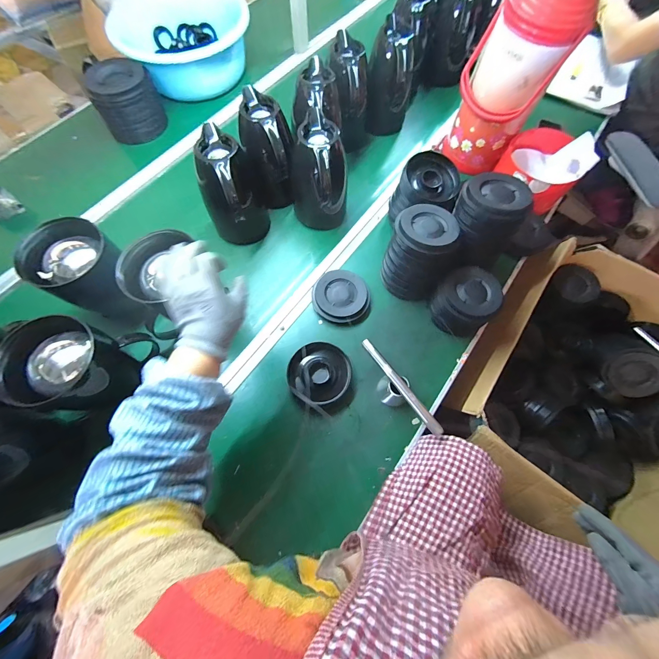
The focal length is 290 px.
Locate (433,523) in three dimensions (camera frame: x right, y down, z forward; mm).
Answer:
(150, 281, 417)

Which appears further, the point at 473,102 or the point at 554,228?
the point at 554,228

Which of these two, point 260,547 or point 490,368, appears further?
point 490,368

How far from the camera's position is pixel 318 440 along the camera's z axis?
0.54 meters

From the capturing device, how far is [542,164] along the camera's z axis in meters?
0.71

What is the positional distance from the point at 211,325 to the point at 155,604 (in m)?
0.25

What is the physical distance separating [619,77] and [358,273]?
107.0 cm

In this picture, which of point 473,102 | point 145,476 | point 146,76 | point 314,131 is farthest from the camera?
point 146,76

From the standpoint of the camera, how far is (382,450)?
0.53 meters

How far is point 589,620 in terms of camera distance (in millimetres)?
412

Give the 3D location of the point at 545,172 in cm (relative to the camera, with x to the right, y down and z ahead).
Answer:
(52.1, -37.9, 69.6)

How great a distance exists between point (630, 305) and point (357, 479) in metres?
0.93

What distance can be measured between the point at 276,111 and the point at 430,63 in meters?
0.61

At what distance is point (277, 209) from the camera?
0.69m

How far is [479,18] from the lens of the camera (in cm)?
78.0

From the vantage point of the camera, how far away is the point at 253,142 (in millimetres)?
598

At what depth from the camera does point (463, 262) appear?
1.909 feet

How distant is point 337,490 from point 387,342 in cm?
29.5

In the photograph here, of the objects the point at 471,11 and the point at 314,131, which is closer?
the point at 314,131

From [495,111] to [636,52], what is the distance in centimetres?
66.9

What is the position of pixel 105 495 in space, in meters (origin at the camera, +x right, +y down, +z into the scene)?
(-0.213, 0.158, 0.274)

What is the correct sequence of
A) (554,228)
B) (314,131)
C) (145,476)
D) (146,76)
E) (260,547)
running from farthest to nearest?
(554,228), (146,76), (314,131), (260,547), (145,476)

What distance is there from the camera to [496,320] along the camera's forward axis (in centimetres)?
68.1
